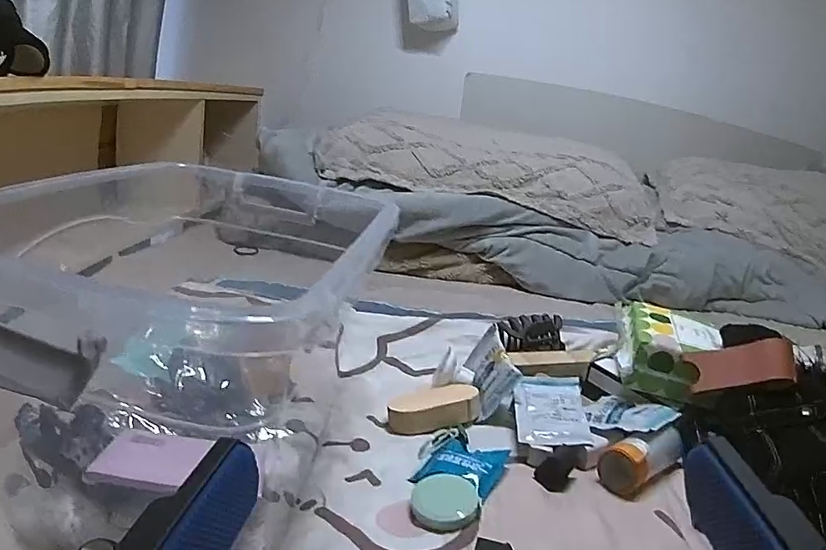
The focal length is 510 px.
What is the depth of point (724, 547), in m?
0.085
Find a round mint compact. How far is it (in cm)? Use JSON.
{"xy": [445, 506], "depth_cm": 34.5}
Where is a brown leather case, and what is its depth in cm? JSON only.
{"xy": [740, 368], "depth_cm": 40.7}
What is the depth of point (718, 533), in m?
0.088
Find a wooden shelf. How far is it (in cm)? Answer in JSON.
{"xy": [55, 101], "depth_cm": 49.8}
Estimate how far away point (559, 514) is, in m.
0.362
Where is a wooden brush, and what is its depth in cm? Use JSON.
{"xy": [431, 407], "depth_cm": 46.1}
